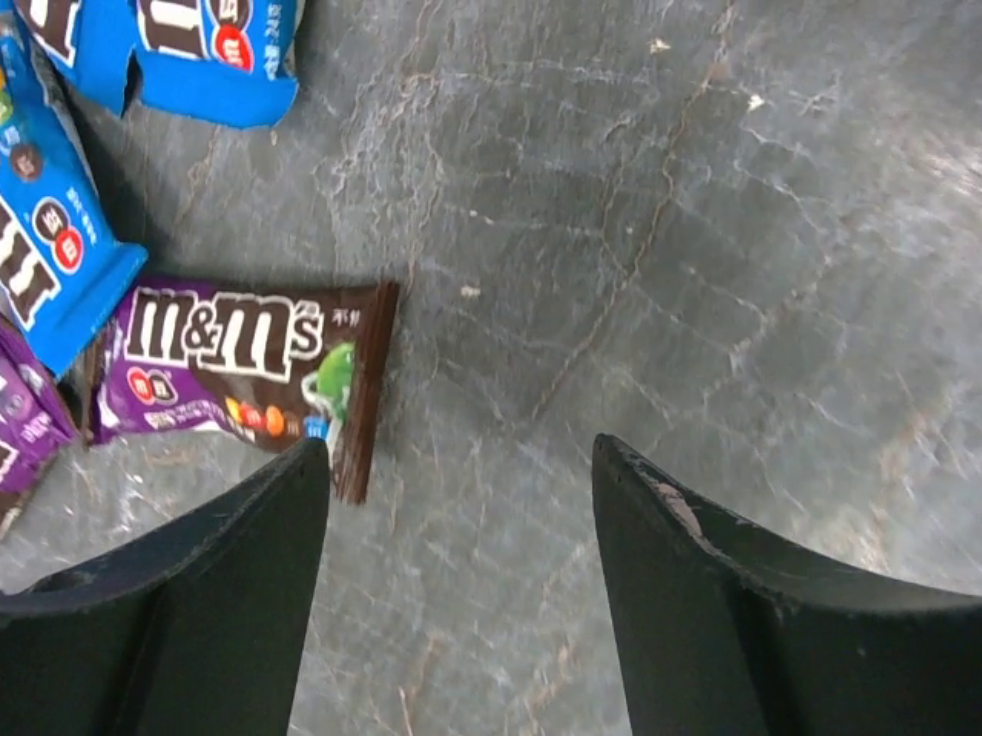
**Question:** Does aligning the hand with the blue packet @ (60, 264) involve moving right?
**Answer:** no

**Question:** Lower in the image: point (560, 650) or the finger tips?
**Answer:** point (560, 650)

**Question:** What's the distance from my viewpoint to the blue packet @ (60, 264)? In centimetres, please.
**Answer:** 20.2 centimeters

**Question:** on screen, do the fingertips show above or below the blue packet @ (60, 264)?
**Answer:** below

